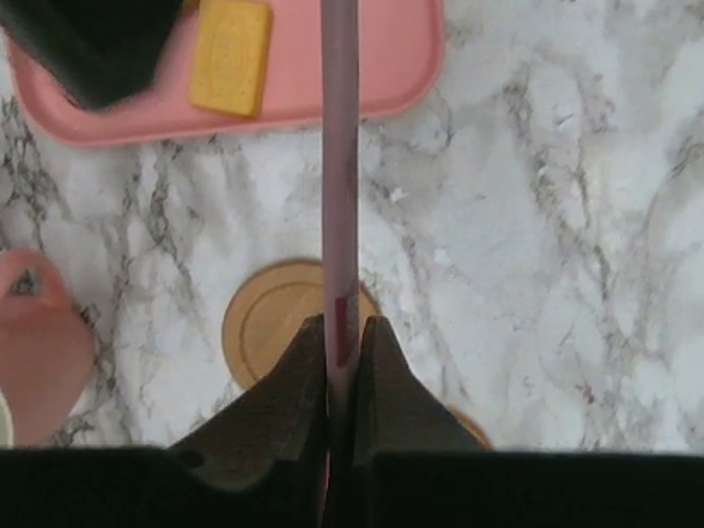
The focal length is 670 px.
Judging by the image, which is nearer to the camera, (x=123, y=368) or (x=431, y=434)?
(x=431, y=434)

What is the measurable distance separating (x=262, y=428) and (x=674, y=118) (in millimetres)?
320

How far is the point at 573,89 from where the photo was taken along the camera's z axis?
0.336 metres

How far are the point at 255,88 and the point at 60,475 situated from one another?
32.2 centimetres

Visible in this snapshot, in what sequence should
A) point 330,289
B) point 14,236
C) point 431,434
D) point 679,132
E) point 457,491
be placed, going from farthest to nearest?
point 14,236 > point 679,132 > point 330,289 > point 431,434 > point 457,491

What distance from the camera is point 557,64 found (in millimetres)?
334

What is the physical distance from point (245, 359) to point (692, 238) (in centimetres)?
25.2

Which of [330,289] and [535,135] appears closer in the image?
[330,289]

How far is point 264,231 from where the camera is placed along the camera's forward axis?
1.199 feet

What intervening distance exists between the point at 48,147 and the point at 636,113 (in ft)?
1.023

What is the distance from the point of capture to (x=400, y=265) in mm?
364

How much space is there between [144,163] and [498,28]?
19.9 cm

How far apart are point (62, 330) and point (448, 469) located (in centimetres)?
35.5

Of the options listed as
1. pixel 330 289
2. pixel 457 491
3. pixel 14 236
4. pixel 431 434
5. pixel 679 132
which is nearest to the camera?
pixel 457 491

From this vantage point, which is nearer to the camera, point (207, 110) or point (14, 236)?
point (207, 110)

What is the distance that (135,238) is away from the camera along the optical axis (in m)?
0.372

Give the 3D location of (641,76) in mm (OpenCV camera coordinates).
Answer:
(148, -96, 332)

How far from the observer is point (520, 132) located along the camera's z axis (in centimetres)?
34.3

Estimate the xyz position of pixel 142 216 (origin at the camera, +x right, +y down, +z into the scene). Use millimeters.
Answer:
(-114, -26, 369)

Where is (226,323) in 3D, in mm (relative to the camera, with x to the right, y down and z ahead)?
(-69, 33, 374)

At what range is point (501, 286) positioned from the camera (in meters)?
0.362

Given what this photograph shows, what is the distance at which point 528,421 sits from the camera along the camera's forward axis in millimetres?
378

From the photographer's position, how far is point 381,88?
34.1cm
